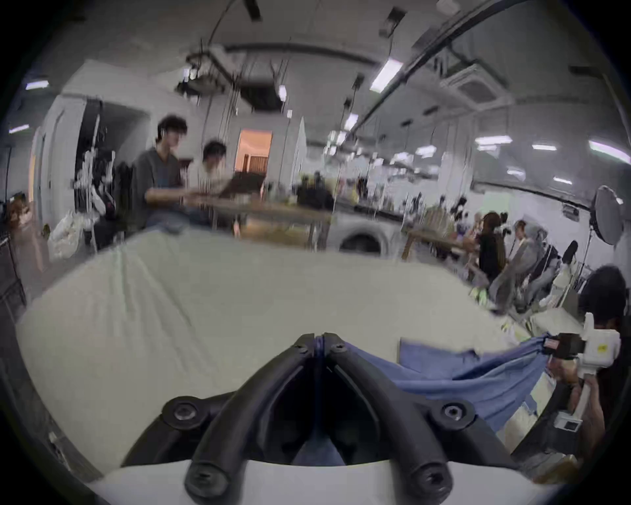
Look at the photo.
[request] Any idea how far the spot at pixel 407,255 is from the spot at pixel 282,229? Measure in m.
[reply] 1.089 meters
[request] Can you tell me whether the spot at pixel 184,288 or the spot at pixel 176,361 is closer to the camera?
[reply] the spot at pixel 176,361
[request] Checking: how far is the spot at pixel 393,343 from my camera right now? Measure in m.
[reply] 0.534 meters
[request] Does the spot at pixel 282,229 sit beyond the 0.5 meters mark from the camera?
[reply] yes
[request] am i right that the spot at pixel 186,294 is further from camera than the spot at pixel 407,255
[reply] no
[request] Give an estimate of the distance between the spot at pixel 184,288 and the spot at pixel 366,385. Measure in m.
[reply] 0.740 meters
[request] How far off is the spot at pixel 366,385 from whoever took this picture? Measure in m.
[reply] 0.066 meters
